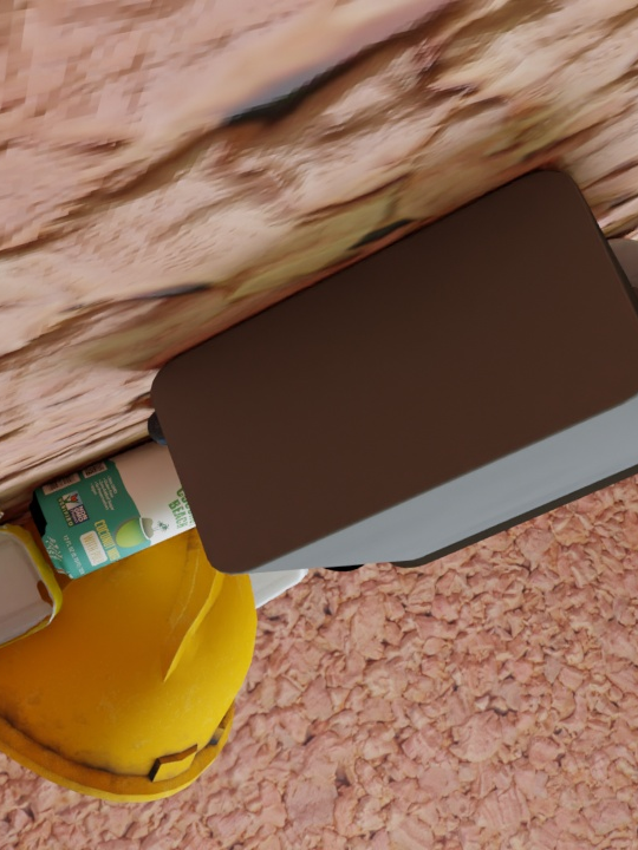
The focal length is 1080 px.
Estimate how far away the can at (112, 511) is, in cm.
61.2
